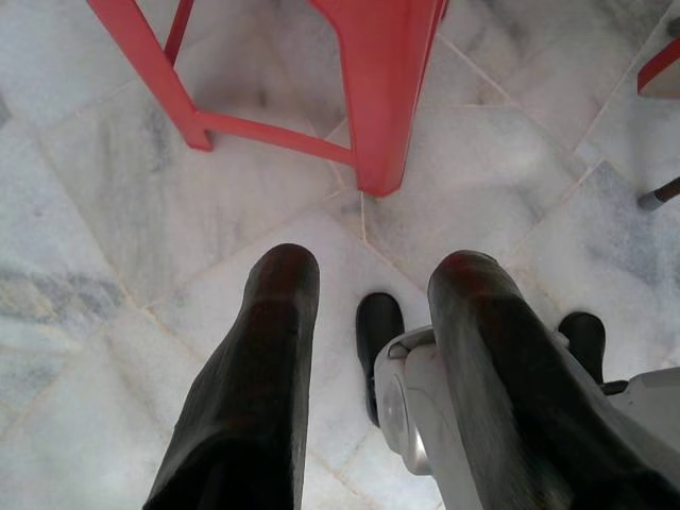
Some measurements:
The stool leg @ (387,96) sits 0.342 m from the camera.
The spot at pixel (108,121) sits 0.664 m from the camera.
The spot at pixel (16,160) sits 0.666 m from the camera.
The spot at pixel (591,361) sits 0.608 m from the camera.
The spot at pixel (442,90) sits 0.662 m from the camera.
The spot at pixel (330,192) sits 0.653 m from the camera.
